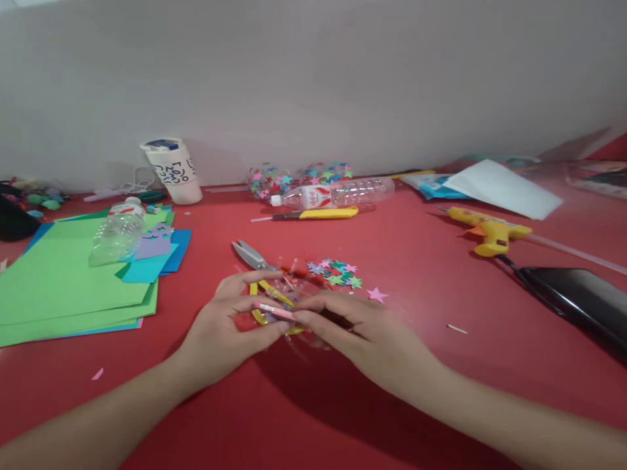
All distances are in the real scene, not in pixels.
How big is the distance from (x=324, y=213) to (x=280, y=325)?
0.317 metres

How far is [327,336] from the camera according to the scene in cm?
17.4

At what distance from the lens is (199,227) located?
0.386 metres

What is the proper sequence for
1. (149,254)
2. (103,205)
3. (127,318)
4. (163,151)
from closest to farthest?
(127,318) < (149,254) < (163,151) < (103,205)

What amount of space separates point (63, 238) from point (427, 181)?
0.819 m

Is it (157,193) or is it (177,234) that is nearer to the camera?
(177,234)

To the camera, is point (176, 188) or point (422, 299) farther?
point (176, 188)

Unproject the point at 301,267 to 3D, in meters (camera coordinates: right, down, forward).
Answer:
(-0.019, 0.066, 0.334)

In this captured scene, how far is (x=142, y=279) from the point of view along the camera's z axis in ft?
0.846

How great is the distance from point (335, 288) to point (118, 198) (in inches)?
23.28

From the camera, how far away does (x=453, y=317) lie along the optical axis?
1.005 ft

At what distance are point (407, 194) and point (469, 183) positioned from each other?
95mm

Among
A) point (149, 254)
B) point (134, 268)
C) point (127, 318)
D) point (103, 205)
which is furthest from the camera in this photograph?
point (103, 205)

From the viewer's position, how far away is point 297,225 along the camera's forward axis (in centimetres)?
42.0

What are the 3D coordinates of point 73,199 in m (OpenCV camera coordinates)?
(-0.651, -0.135, 0.403)

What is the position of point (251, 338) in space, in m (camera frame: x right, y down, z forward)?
(-0.048, 0.111, 0.160)

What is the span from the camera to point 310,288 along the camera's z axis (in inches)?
11.78

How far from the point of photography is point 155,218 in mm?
385

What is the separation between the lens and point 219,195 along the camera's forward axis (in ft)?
1.637

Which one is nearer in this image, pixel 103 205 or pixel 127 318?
pixel 127 318

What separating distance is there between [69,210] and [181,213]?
310 mm

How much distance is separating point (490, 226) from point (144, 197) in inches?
27.98

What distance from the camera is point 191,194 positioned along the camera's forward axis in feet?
1.441
